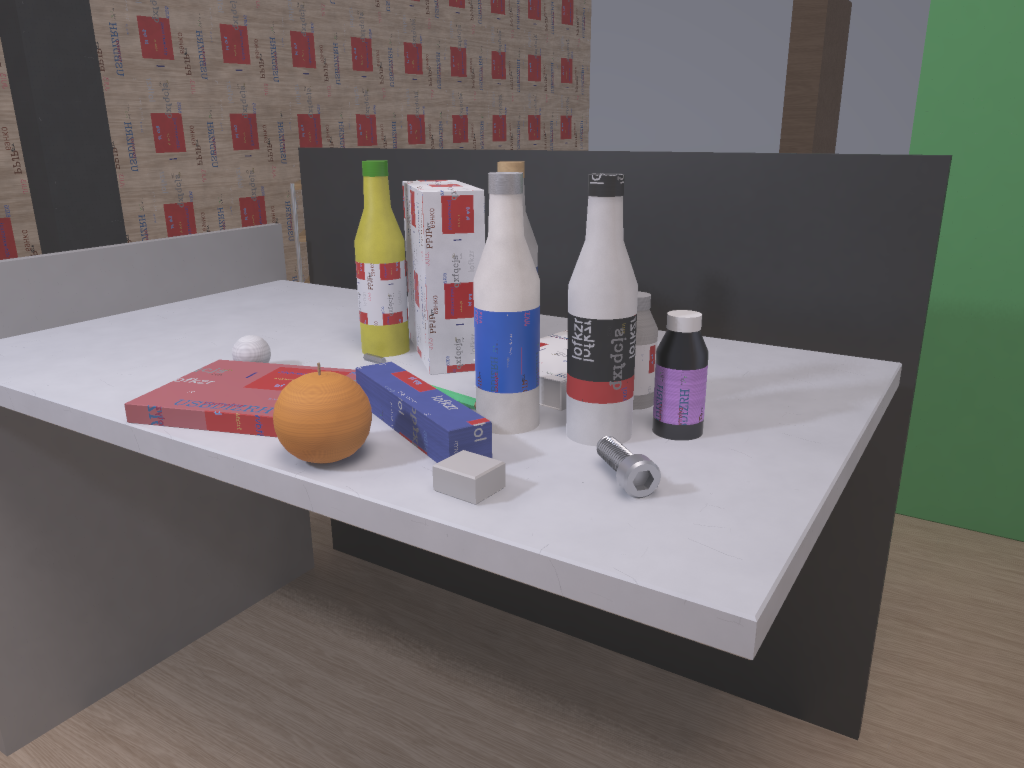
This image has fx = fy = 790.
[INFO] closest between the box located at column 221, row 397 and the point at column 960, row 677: The box located at column 221, row 397.
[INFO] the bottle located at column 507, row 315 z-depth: 0.69m.
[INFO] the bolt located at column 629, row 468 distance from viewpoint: 0.59m.
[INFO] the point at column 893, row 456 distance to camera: 1.05m.
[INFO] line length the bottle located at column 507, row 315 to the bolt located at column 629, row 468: 0.18m.
